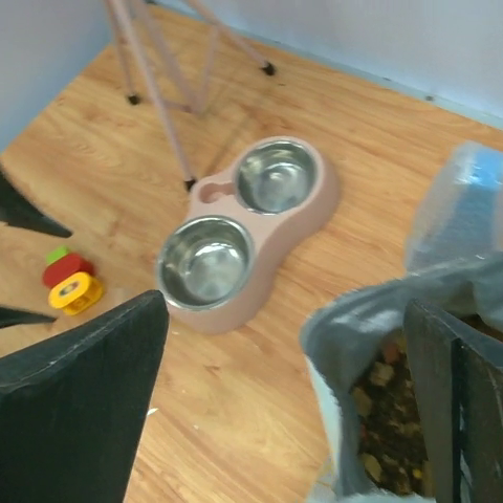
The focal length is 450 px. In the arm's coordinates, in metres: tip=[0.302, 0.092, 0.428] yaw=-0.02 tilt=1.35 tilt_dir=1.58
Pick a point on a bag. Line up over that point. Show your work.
Bag: at (493, 287)
Going straight down, the gripper lands at: (329, 384)
Offset right in the image ~ 0.115 m
Offset up in the image ~ 0.066 m
Image right, in the arm's axes = (cos(yaw), sin(yaw)) = (cos(-0.02), sin(-0.02)) = (1.000, -0.020)
Image up, in the arm's axes = (-sin(yaw), cos(yaw)) = (0.020, 1.000)
Move = offset right * image right + offset up * image up = 0.115 * (1.000, -0.020) + 0.066 * (0.020, 1.000) = (0.116, 0.064) m
Goal = tip + move = (0.302, 0.092) + (0.116, 0.064) = (0.418, 0.156) m
Distance to move = sqrt(0.116**2 + 0.064**2) = 0.132 m
Already lined up (within 0.02 m)? 0.132 >= 0.02, so no
